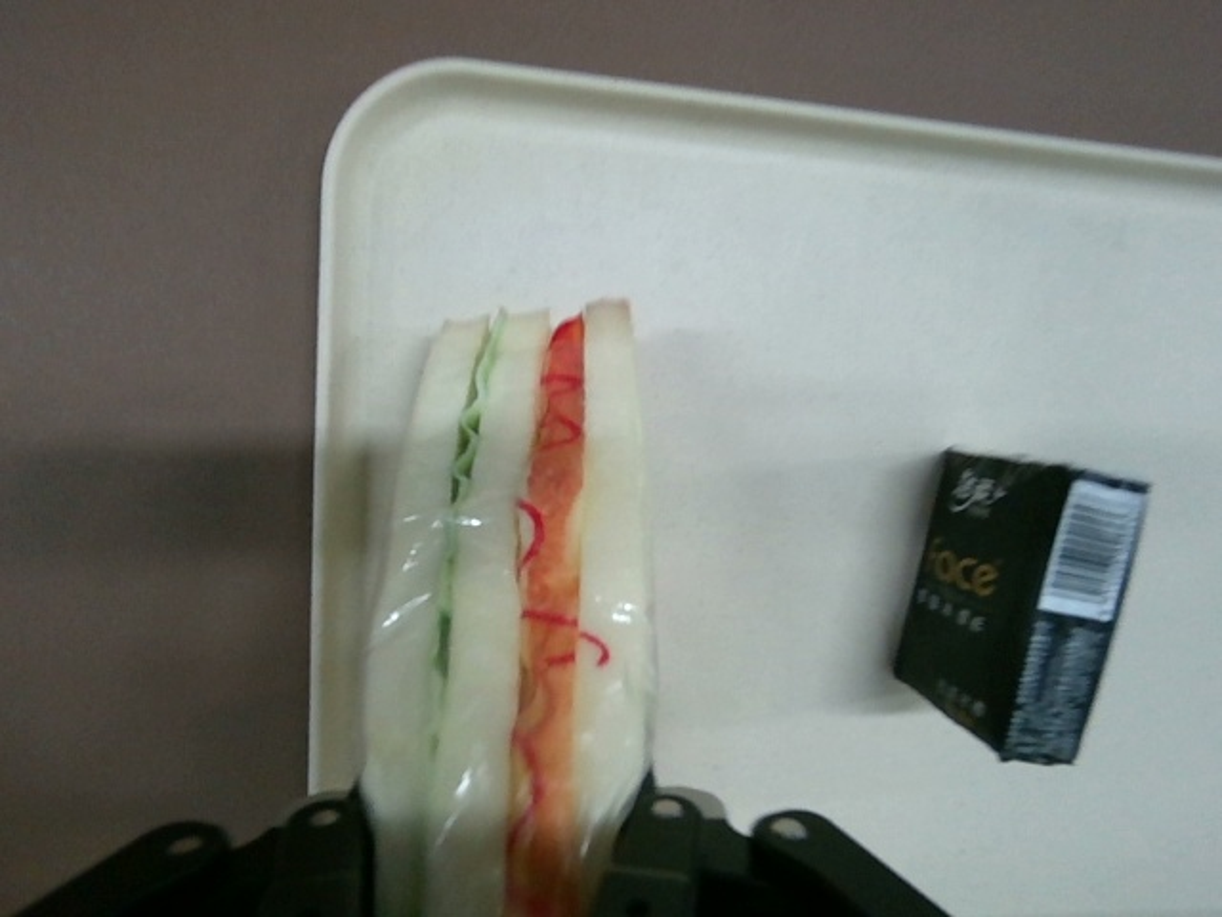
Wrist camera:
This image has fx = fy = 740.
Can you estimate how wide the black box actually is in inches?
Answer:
about 2.3 inches
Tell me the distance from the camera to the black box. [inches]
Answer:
about 7.1 inches
